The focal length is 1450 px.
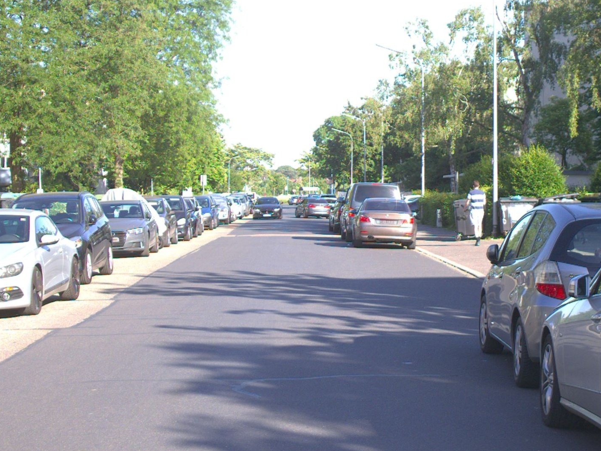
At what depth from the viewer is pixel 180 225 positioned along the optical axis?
40.7 m

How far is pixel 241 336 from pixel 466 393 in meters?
4.60

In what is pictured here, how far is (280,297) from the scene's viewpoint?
21719mm

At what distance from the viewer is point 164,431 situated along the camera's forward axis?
944 cm

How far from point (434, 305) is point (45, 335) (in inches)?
251

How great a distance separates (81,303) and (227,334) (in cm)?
570

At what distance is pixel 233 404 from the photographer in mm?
10650

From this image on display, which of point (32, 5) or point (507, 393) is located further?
point (32, 5)

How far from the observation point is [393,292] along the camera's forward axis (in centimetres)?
2320

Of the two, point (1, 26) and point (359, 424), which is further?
point (1, 26)

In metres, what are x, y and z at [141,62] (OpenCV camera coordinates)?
(-6.96, -7.13, 63.78)

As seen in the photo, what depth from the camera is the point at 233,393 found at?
36.5 feet

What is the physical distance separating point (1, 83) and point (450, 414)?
55.8m

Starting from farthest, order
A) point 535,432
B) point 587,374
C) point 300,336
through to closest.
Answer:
point 300,336
point 535,432
point 587,374

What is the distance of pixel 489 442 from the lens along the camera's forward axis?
9373 mm

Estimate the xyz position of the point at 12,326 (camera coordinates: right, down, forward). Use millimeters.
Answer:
(-3484, 1213, 17569)

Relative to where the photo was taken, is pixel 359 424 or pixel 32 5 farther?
pixel 32 5

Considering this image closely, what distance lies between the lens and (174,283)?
24972mm

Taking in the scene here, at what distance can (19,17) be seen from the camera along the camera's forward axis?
6089 centimetres

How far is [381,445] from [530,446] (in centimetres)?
94

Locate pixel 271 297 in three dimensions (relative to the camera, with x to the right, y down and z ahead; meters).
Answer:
(-0.44, 1.06, 21.67)

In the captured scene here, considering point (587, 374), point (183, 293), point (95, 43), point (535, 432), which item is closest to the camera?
point (587, 374)

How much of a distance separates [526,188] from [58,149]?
21.6 metres
